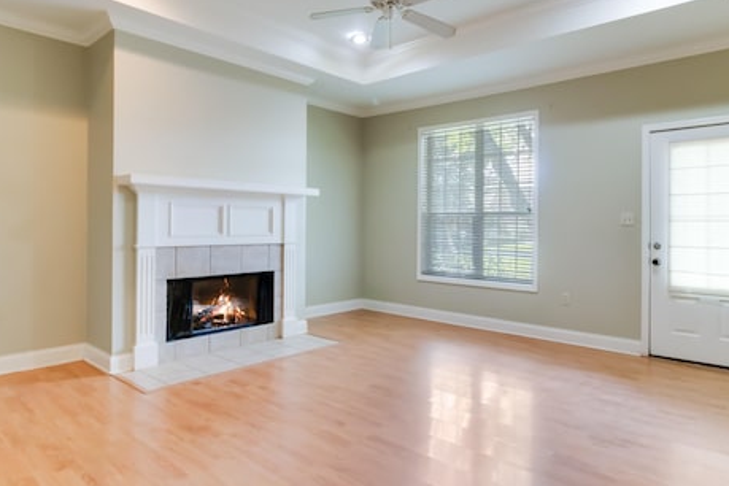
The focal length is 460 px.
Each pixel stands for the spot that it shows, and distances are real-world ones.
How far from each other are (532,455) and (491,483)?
1.29 ft

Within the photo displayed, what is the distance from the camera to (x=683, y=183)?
3.90m

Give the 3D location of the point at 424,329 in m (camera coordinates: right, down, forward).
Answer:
(0.72, 0.99, 5.34)

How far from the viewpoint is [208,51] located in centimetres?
433

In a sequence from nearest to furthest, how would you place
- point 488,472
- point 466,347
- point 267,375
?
1. point 488,472
2. point 267,375
3. point 466,347

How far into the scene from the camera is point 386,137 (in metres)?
6.35

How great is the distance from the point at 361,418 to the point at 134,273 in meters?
2.31

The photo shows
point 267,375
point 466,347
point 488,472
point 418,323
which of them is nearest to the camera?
point 488,472

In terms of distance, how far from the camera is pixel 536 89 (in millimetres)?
4857

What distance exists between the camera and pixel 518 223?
200 inches

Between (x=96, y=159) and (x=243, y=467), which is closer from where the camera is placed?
(x=243, y=467)

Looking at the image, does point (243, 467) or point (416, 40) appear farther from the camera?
point (416, 40)

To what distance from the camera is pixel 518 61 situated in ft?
14.2

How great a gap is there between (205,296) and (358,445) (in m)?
2.53

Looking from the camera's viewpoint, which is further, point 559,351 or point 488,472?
point 559,351

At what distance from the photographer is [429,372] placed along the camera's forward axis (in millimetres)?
3798

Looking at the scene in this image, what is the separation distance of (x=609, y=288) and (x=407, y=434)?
110 inches

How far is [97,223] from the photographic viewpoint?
4.14m

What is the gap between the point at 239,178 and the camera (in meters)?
4.65

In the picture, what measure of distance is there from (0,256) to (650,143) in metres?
5.61

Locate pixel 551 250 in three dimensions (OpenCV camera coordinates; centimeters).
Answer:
(199, 7, 475)

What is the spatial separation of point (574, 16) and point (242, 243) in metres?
3.60

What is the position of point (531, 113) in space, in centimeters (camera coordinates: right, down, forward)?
(183, -142, 489)
